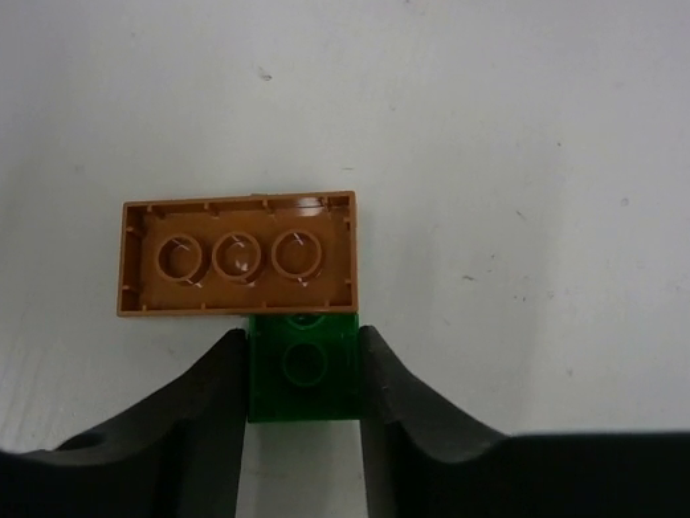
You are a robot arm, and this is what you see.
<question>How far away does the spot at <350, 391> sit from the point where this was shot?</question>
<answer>14.1 cm</answer>
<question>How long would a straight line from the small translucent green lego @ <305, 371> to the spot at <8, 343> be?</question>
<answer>8.0 cm</answer>
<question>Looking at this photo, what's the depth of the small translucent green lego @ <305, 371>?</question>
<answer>14.0 cm</answer>
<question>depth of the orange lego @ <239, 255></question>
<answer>14.4 cm</answer>
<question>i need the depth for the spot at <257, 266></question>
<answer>13.9 cm</answer>
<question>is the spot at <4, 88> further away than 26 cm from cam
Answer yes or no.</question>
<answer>no</answer>
